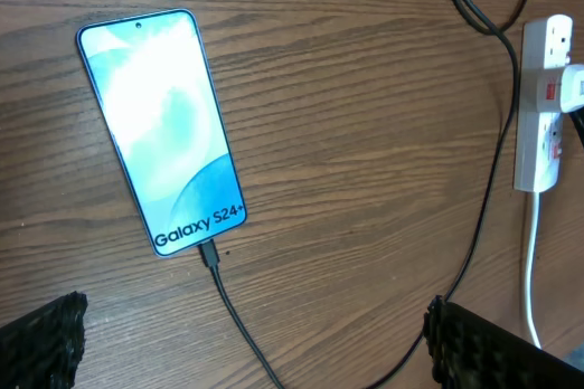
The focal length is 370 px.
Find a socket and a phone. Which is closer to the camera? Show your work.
Socket: pixel (547, 31), depth ≈ 39.9 cm
Phone: pixel (142, 49), depth ≈ 22.8 cm
Depths: 22.8 < 39.9
Closer to the camera: phone
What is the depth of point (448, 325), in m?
0.088
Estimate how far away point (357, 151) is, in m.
0.335
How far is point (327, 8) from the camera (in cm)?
29.4
